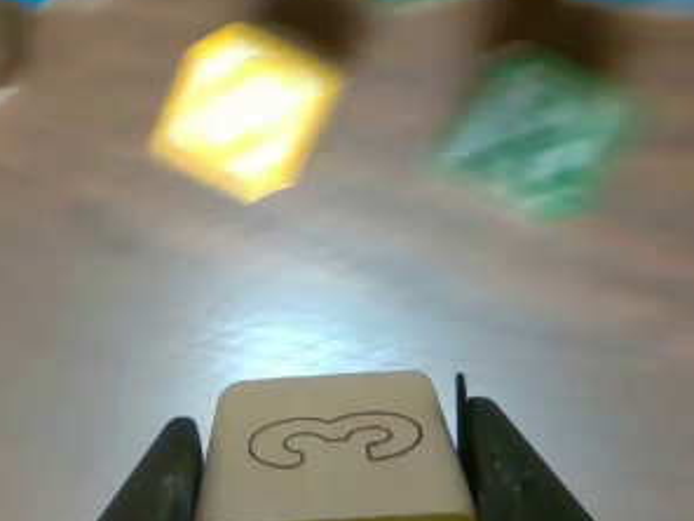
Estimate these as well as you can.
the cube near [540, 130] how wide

~3.1 cm

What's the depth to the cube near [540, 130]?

~15.8 cm

